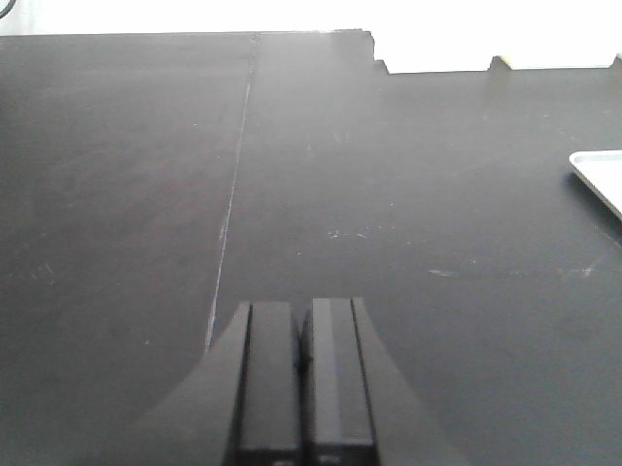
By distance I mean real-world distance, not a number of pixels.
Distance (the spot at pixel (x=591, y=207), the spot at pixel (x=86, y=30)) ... 76.0 centimetres
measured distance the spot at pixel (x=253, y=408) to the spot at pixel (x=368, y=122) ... 44.8 centimetres
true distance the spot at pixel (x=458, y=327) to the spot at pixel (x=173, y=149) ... 30.5 centimetres
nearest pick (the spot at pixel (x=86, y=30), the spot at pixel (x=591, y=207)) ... the spot at pixel (x=591, y=207)
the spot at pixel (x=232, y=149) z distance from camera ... 45.9 centimetres
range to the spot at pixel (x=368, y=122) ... 50.3 centimetres
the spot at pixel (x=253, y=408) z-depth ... 8.1 centimetres
